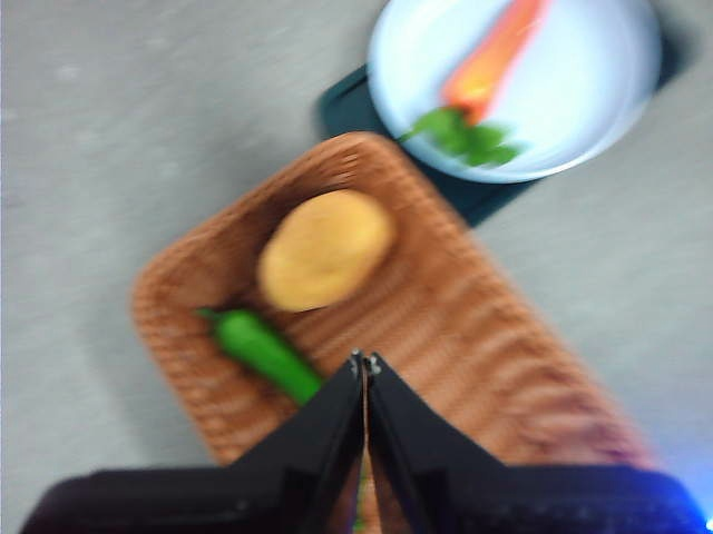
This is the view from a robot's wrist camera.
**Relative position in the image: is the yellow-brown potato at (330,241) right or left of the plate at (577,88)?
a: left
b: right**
a

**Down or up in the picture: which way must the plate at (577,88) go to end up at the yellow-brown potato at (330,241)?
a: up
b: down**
b

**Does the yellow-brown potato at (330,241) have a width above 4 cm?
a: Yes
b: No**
a

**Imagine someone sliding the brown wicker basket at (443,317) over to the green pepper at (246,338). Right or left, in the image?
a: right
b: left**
b

